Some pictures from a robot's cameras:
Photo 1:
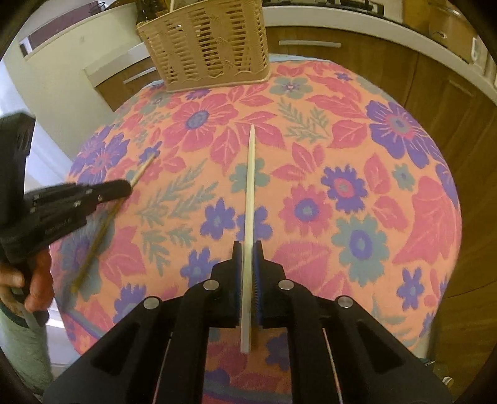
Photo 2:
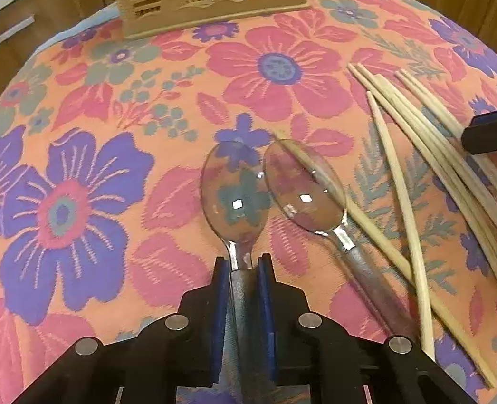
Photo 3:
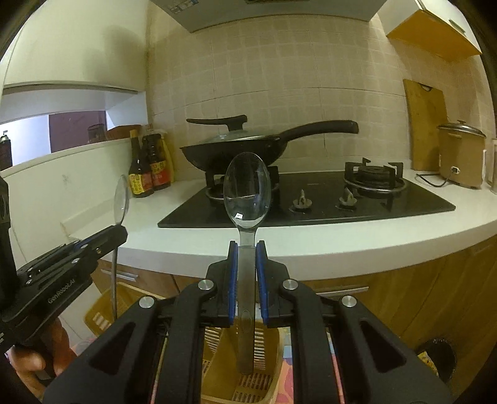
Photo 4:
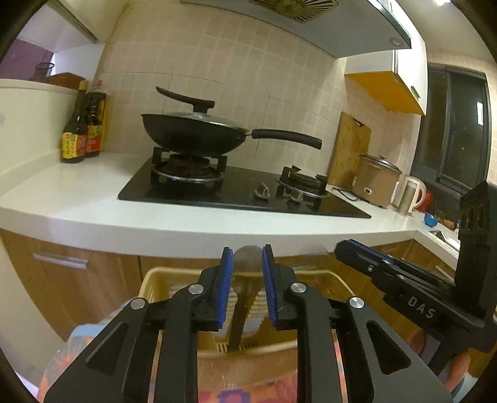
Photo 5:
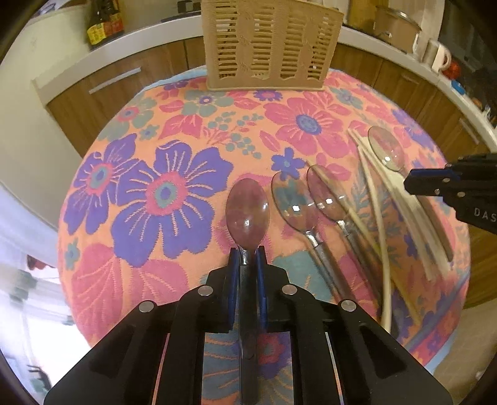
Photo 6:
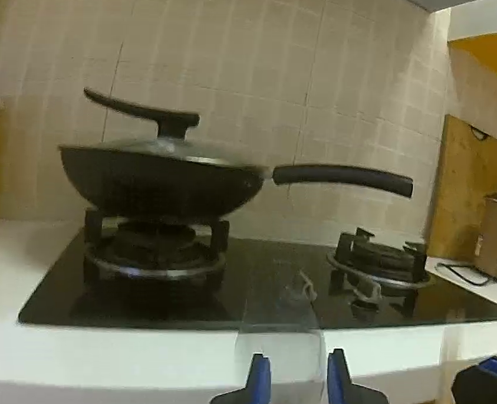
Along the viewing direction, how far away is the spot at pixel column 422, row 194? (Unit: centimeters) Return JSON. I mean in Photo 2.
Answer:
{"answer_cm": 14.8}
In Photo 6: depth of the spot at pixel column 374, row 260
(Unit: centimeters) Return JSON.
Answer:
{"answer_cm": 63.8}
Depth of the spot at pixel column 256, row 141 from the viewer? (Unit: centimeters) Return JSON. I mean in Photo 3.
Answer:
{"answer_cm": 41.0}
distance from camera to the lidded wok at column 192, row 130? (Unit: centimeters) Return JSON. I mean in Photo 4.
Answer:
{"answer_cm": 39.7}
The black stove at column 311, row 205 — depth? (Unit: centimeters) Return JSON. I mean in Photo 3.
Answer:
{"answer_cm": 40.0}
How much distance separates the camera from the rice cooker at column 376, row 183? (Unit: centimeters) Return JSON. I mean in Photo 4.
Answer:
{"answer_cm": 81.9}
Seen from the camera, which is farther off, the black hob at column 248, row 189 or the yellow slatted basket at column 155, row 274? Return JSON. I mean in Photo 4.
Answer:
{"answer": "black hob"}
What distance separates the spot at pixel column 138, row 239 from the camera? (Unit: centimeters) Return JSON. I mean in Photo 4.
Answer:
{"answer_cm": 24.5}
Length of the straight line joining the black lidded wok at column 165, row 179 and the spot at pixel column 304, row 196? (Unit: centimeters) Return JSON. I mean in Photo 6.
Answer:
{"answer_cm": 55.3}
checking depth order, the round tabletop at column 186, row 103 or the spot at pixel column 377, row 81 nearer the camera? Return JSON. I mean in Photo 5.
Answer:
{"answer": "round tabletop at column 186, row 103"}
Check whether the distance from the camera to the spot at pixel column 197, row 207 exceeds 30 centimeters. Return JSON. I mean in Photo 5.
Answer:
{"answer": false}
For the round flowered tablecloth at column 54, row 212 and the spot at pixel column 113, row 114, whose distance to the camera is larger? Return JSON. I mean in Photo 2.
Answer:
{"answer": "spot at pixel column 113, row 114"}
